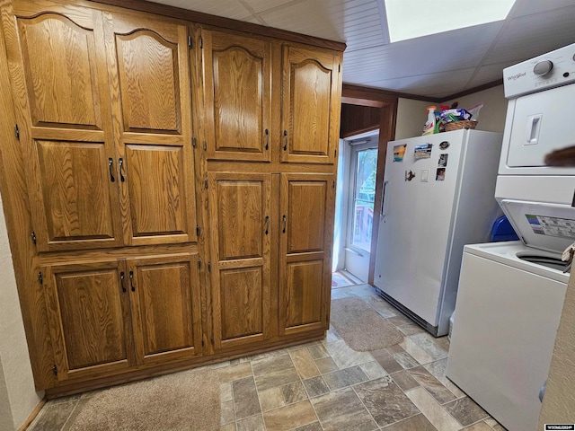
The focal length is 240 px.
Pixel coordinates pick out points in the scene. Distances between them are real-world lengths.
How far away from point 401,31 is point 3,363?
287 cm

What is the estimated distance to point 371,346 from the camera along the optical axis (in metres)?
2.00

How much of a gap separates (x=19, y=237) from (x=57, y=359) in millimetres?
739

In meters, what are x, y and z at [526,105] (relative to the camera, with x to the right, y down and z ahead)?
(1.31, -0.60, 1.33)

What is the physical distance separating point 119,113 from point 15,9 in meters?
0.57

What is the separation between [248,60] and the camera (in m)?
1.50

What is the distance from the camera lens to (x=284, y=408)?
1.45 m

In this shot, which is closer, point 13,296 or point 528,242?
point 13,296

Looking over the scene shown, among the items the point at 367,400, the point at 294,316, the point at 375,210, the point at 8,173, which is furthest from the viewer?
the point at 375,210

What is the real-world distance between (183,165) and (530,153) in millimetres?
1945

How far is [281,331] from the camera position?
1.88 m

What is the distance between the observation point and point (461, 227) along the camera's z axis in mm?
1954

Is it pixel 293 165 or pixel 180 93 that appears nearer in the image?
pixel 180 93

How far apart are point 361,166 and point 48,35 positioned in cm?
335

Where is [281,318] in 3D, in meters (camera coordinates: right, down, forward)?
(-0.04, 0.78, 1.85)

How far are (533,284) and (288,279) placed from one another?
1361 mm

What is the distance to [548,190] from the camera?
1232mm

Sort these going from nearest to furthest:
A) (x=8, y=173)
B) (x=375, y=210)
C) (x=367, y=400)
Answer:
(x=8, y=173), (x=367, y=400), (x=375, y=210)

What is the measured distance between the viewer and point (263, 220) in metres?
1.67

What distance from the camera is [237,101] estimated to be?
1516mm

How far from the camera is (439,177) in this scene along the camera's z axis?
79.4 inches

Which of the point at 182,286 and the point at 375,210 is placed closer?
the point at 182,286

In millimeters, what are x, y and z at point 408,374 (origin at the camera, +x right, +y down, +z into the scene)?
(852, 1125, 1715)
